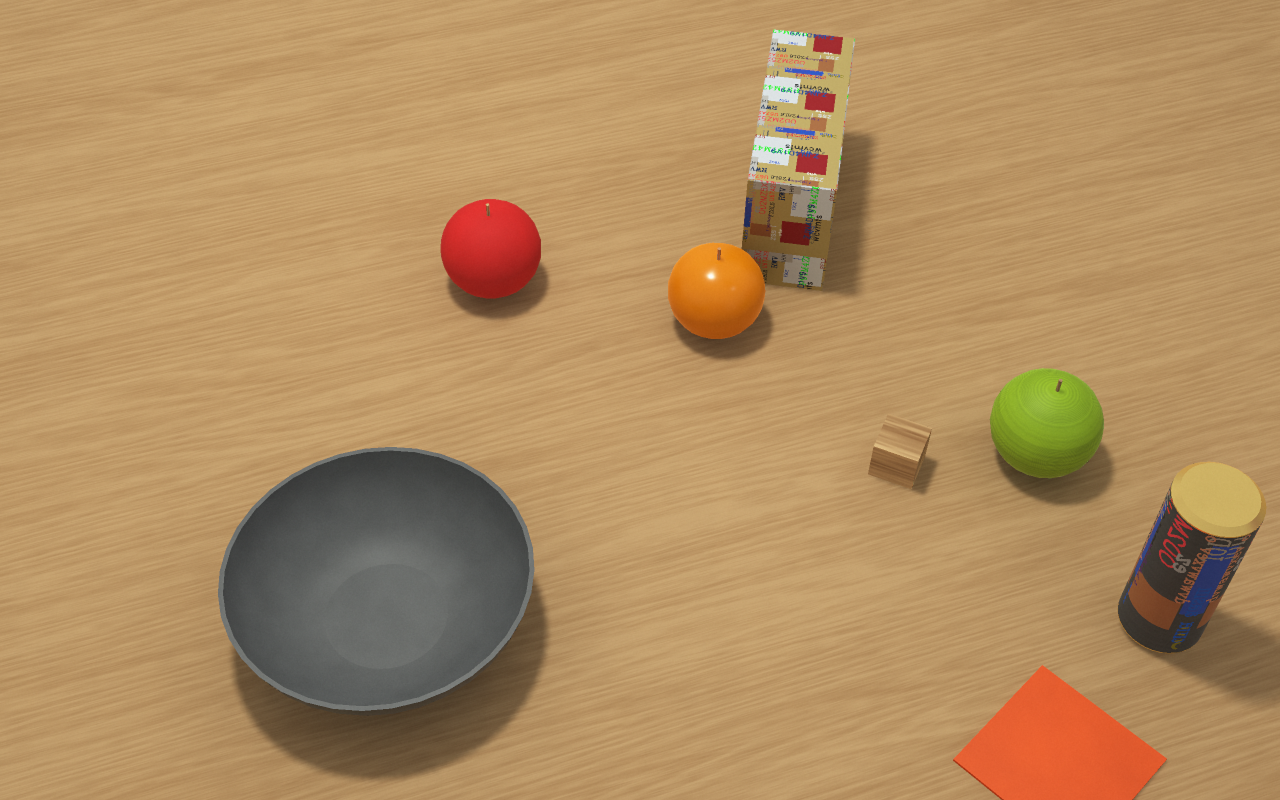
Can you tell how far the block at (899, 451) is from the camera? Answer in inches. Digits only.
41.6
Can you tell how far the box at (797, 157) is from the camera? Answer in inches. Digits only.
44.6
Can you tell how far the spot at (1064, 402) is from the camera? Answer in inches. Digits only.
40.9
Can you tell how far the spot at (28, 798) is from the camera? Answer in inches. Digits only.
36.4
Can you tell how far the can at (1190, 556) is from the camera? Answer in inches. Digits only.
36.1
Can you tell how far the tile at (1057, 748) is from the camera? Answer in inches. Digits only.
37.5
Between the can at (1190, 556) and the box at (797, 157), how far is it? Answer in inches. Digits only.
15.5
